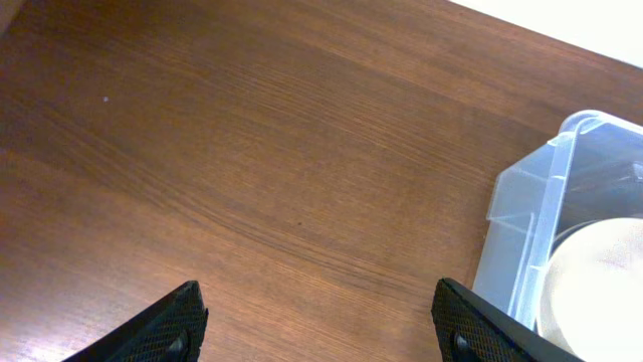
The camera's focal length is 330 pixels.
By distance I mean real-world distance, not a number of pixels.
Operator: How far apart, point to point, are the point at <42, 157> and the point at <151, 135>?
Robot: 13.3 centimeters
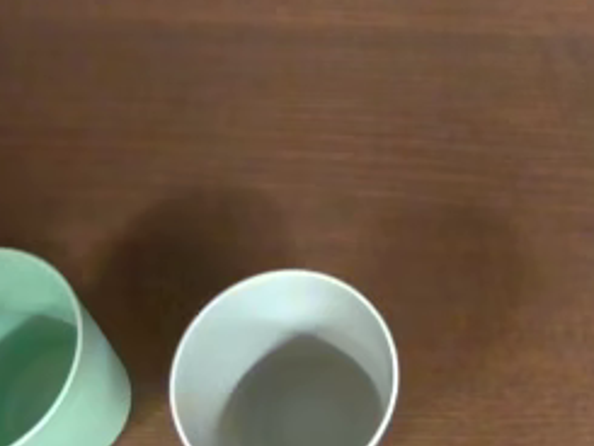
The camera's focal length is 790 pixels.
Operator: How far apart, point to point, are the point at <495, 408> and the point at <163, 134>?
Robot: 21.5 centimeters
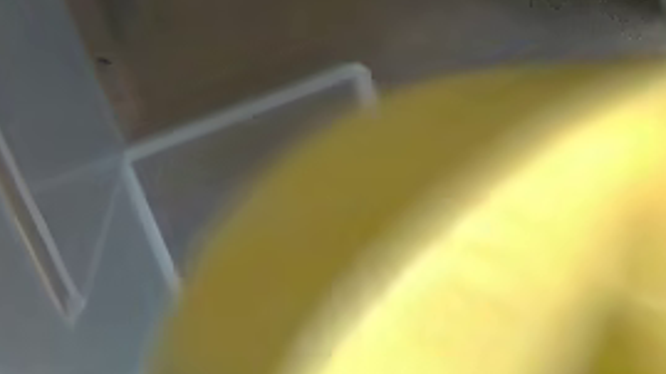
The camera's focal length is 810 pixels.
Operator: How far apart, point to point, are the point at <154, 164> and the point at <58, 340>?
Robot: 6.4 centimeters
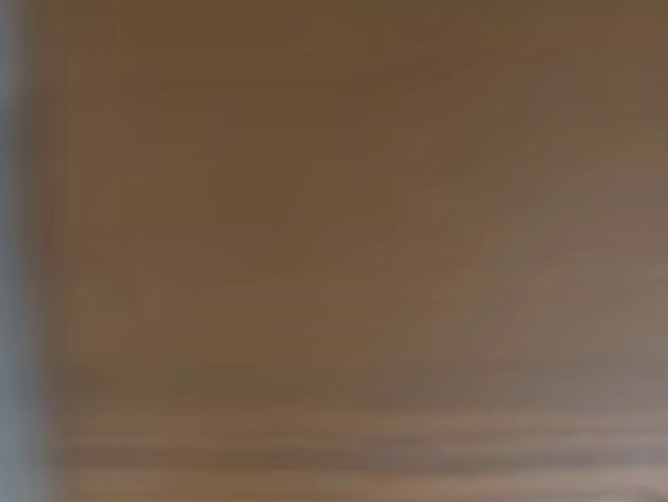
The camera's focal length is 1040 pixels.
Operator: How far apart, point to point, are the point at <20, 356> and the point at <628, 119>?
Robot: 18.9 centimeters
